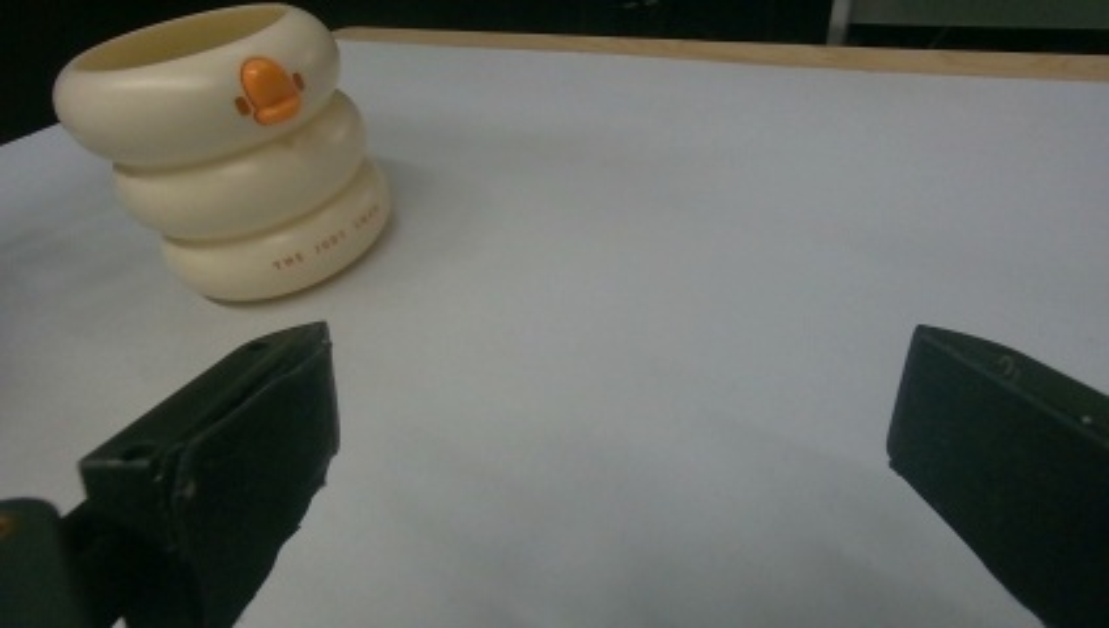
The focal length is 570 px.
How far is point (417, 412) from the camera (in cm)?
19.1
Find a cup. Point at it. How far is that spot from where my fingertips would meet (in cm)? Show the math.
Where the fingertips would meet: at (598, 346), depth ~ 11.2 cm
Cup: at (202, 100), depth ~ 19.0 cm
Ahead = object depth - fingertip depth = 19.0 - 11.2 = 7.8 cm
Right of the fingertips ~ -12.7 cm
Down from the fingertips ~ -7.8 cm
Distance = sqrt(ahead**2 + right**2 + down**2) = sqrt(7.8**2 + (-12.7)**2 + (-7.8)**2) = 16.8 cm
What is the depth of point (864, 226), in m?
0.23
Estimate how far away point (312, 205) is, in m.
0.23
